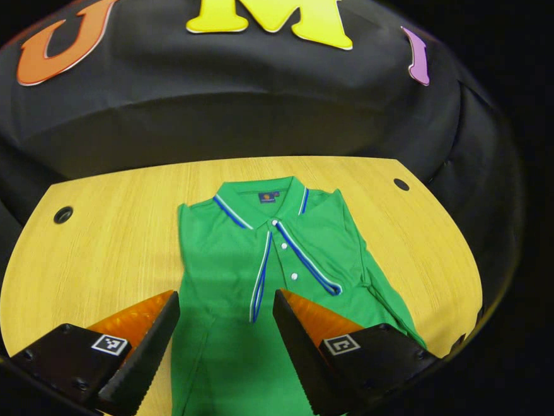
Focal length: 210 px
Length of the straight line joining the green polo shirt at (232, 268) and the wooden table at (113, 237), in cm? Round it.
About 20cm
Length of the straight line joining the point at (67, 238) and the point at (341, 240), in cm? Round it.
About 47cm
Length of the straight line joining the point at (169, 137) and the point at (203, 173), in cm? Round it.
About 12cm
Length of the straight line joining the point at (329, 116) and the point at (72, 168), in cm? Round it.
About 65cm
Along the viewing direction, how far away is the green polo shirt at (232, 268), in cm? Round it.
About 25cm
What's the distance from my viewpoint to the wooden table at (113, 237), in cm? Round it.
About 24cm
